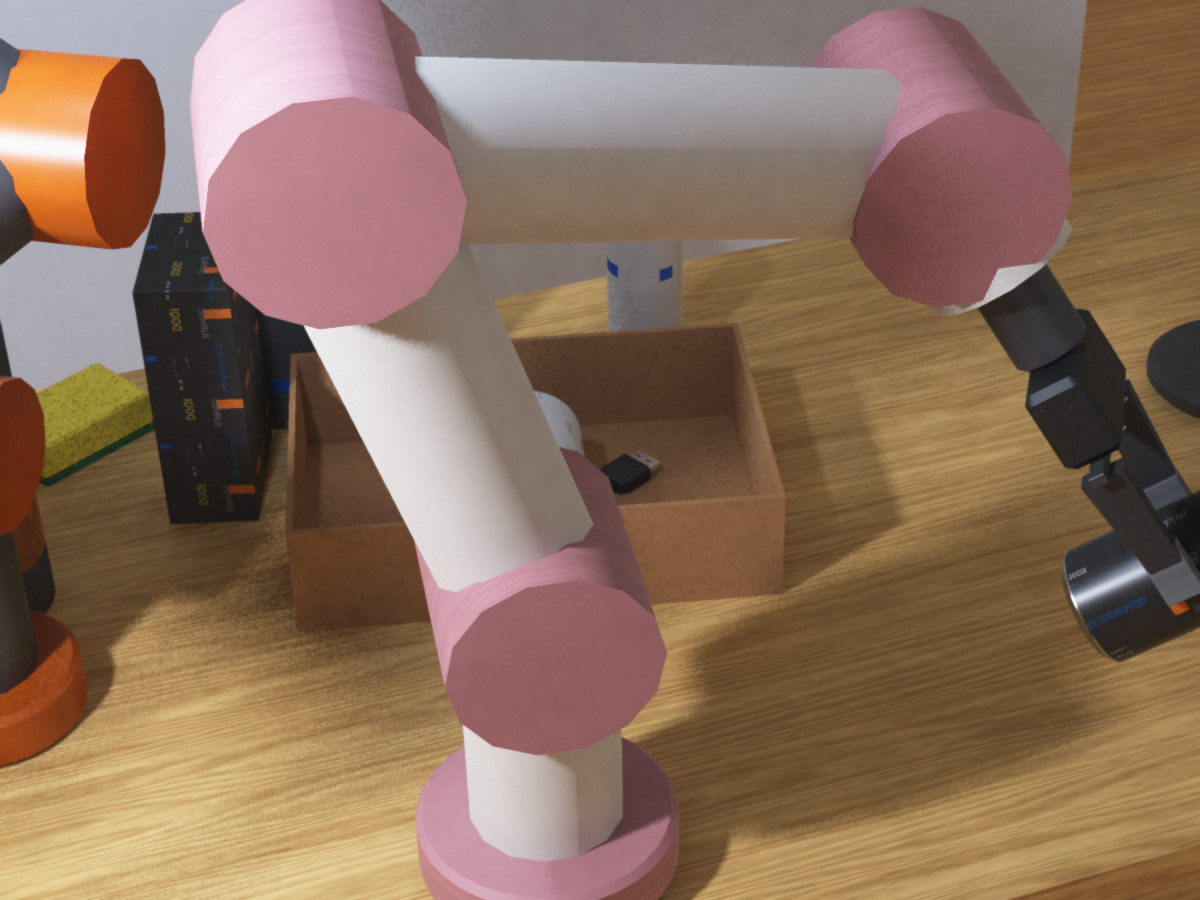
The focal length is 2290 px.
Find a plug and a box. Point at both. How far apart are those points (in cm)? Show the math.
Plug: at (630, 471), depth ≈ 150.5 cm
Box: at (201, 377), depth ≈ 142.8 cm
Difference across the image ≈ 27.6 cm
Depth difference = 150.5 − 142.8 = 7.7 cm
Total distance = √(difference across the image² + depth difference²) = √(27.6² + 7.7²) = 28.7 cm
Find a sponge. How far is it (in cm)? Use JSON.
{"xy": [90, 419], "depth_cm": 154.0}
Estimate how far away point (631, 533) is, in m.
1.381
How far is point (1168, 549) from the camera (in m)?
1.160
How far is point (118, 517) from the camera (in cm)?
150.1
